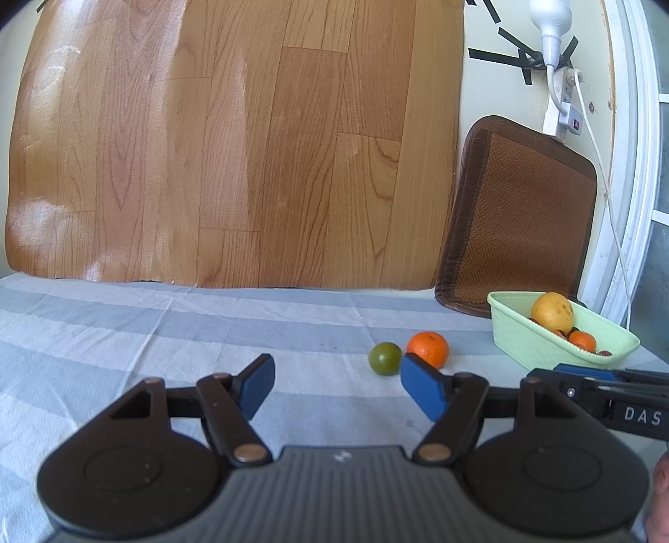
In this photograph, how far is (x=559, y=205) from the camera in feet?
1.50

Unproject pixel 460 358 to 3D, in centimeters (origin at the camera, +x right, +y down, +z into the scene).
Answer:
(11.8, 7.1, 29.0)

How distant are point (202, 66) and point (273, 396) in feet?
1.34

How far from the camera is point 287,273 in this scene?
434mm

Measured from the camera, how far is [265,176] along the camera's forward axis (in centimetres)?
38.1

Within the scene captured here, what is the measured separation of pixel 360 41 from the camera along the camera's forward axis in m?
0.33

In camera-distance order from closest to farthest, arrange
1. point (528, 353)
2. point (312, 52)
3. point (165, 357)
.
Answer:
point (165, 357) < point (528, 353) < point (312, 52)

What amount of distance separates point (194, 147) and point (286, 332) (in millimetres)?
275

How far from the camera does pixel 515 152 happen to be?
15.66 inches

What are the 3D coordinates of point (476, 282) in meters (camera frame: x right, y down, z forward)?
(0.226, -0.008, 0.490)

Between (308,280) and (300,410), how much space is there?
0.27 meters

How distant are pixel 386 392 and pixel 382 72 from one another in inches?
15.62

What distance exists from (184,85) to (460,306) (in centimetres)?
50.6

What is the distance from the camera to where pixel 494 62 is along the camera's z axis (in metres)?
0.37

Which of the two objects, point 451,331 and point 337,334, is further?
point 451,331

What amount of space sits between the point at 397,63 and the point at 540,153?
273 mm

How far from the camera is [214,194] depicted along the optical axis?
14.90 inches

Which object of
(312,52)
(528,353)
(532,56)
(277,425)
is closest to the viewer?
(277,425)

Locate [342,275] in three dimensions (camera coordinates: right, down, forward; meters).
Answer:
(0.000, -0.018, 0.453)

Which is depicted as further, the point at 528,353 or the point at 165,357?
the point at 528,353

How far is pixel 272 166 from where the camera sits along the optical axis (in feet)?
1.25

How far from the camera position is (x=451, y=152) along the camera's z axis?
41.1cm

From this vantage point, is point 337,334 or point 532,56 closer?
point 337,334
